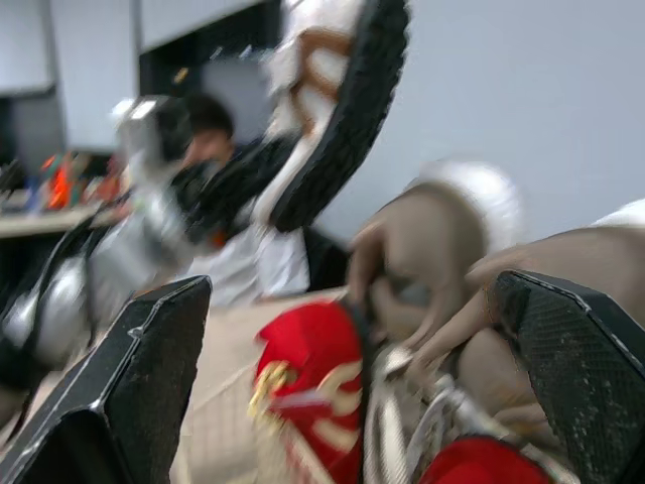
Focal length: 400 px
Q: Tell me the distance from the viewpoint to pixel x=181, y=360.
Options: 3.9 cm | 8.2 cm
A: 8.2 cm
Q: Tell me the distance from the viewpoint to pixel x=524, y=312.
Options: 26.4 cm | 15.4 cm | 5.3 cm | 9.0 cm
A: 9.0 cm
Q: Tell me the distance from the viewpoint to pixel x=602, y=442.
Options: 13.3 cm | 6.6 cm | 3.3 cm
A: 6.6 cm
